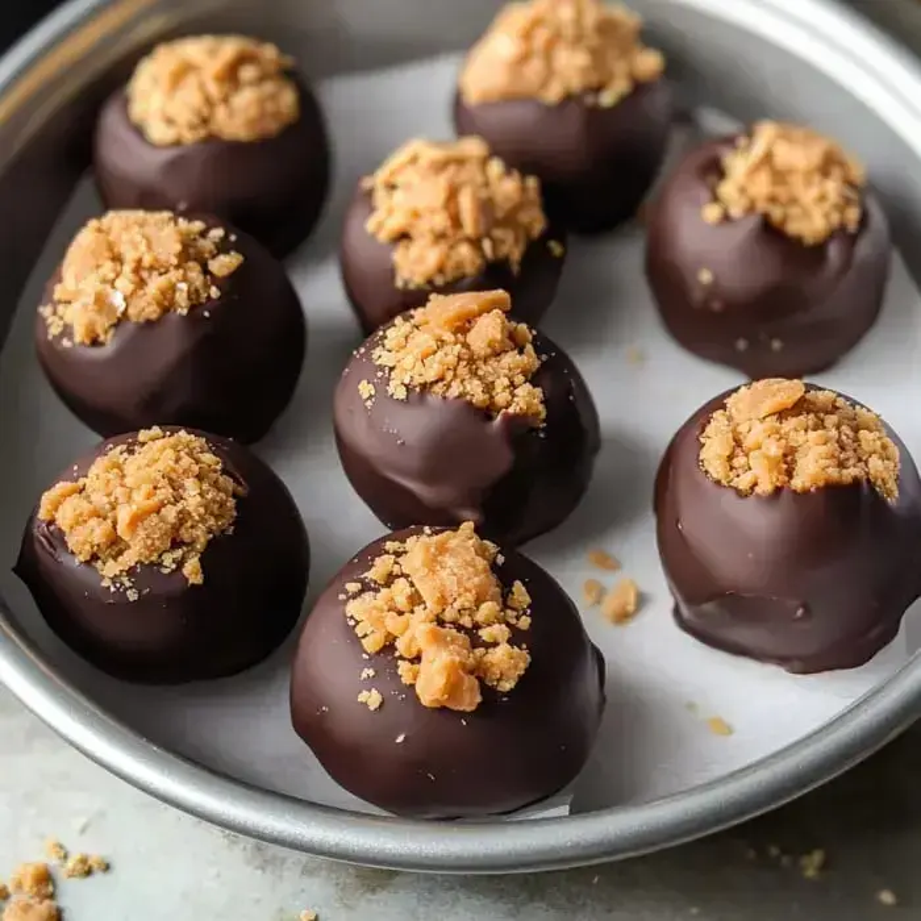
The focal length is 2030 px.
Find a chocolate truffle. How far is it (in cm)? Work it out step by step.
Pixel: (446, 678)
Edges: (301, 633), (596, 725)
Size in pixels = sqrt((596 - 301)^2 + (725 - 633)^2) = 309 px
Physical size ≈ 3.8 cm
Distance = focal length * physical size / size in pixels = 2030 * 3.8 / 309 = 25.0 cm
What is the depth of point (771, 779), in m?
0.247
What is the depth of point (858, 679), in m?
0.269
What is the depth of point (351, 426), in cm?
27.3
